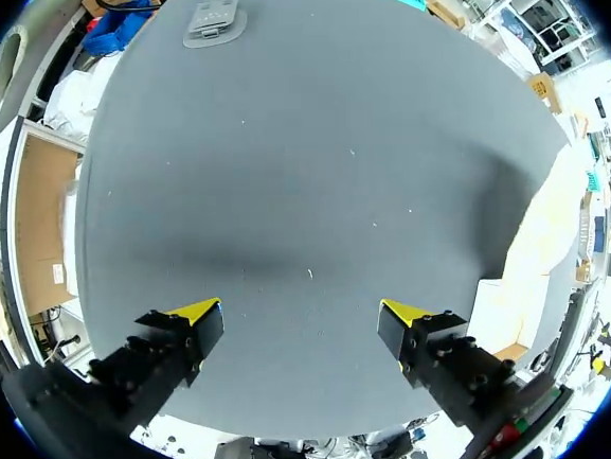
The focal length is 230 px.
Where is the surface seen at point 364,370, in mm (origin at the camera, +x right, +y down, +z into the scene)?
(65, 155, 204)

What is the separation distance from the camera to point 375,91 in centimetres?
19.7

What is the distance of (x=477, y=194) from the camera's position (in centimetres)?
21.1

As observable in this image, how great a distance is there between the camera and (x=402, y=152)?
0.201 metres

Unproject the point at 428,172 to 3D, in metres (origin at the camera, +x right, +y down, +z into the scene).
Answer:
(0.129, -0.059, 0.204)

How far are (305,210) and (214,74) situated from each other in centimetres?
17.5

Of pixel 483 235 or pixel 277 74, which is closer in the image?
pixel 277 74

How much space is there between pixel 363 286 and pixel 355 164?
11.3cm

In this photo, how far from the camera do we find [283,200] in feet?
0.626

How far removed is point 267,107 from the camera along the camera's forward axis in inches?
7.36

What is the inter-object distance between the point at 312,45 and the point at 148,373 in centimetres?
29.5

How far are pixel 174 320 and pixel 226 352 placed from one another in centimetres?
15.1

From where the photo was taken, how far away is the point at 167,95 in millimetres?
175

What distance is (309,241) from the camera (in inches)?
7.63

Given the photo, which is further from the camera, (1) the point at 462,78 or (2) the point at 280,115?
(1) the point at 462,78

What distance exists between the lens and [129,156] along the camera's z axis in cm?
17.3

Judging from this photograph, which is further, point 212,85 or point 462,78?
point 462,78
